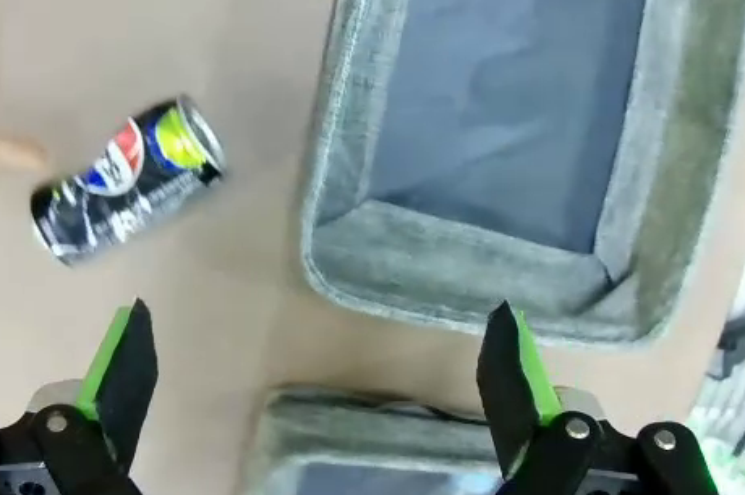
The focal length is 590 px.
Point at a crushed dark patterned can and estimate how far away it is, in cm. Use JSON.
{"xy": [125, 183], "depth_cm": 30.5}
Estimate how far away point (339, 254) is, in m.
0.33
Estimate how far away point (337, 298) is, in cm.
27.0
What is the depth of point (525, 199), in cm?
34.1
